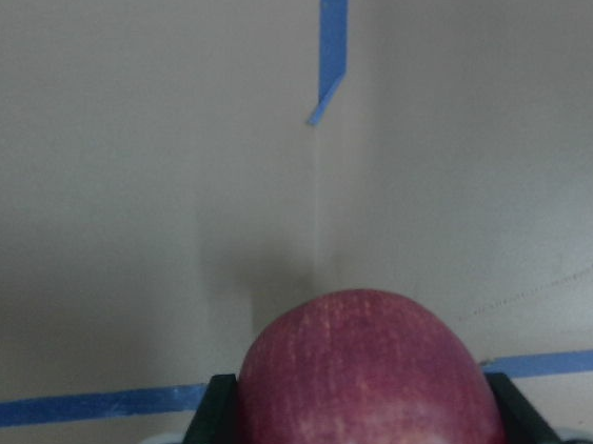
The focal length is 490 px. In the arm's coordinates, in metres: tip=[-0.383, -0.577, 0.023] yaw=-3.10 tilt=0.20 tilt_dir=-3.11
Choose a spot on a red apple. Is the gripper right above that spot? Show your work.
Red apple: at (356, 380)
Going straight down, the gripper lands at: (337, 357)
Offset right in the picture: about -0.010 m (as if seen from straight overhead; perspective puts the point's pixel right of the landing spot)
Offset up in the picture: about 0.022 m (as if seen from straight overhead; perspective puts the point's pixel below the landing spot)
Picture right, in the arm's axes = (cos(yaw), sin(yaw)) = (cos(-3.10), sin(-3.10)) = (-0.999, -0.042)
Picture up, in the arm's axes = (-sin(yaw), cos(yaw)) = (0.042, -0.999)
Move = offset right * picture right + offset up * picture up = -0.010 * (-0.999, -0.042) + 0.022 * (0.042, -0.999) = (0.011, -0.022) m
Target = tip + move = (-0.383, -0.577) + (0.011, -0.022) = (-0.372, -0.599) m
Length of the move = sqrt(0.011^2 + (-0.022)^2) = 0.025 m
Lined up (within 0.02 m)? 0.025 >= 0.02, so no
